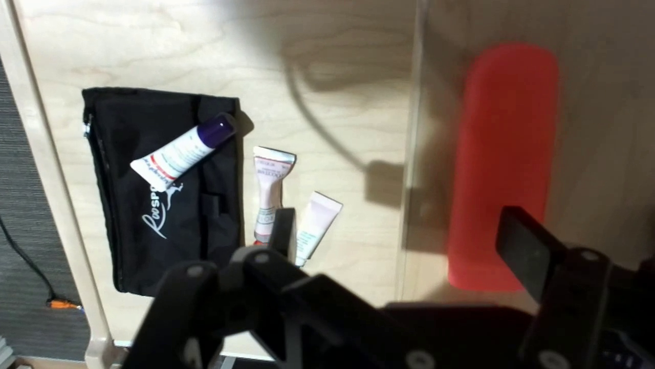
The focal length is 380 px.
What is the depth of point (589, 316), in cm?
8.4
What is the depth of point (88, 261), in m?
0.334
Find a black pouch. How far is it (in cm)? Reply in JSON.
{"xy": [174, 226], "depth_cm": 28.9}
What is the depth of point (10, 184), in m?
1.164
